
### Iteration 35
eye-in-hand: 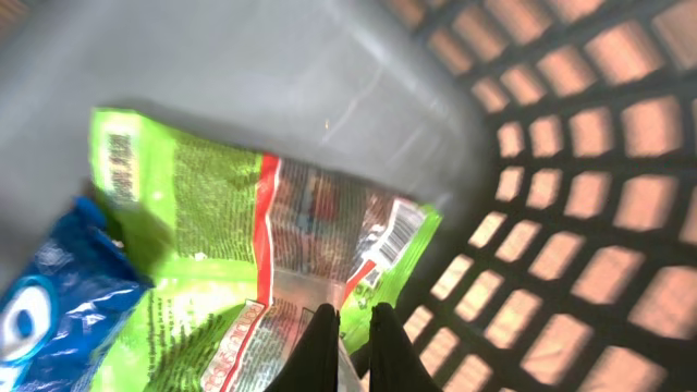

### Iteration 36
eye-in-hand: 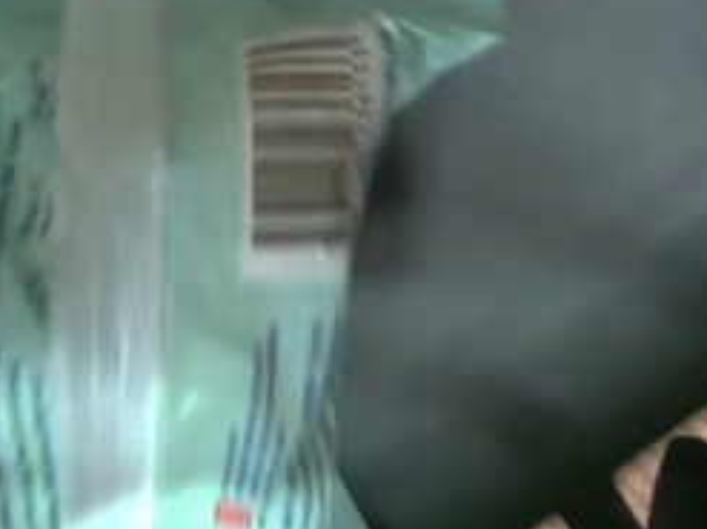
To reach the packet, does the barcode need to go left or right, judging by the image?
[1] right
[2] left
[2] left
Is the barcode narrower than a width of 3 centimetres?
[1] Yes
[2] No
[1] Yes
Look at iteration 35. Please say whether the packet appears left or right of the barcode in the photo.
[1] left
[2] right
[1] left
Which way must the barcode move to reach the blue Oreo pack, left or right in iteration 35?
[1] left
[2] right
[1] left
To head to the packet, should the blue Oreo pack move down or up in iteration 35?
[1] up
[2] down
[1] up
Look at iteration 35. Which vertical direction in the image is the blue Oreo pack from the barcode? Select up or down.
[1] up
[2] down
[2] down
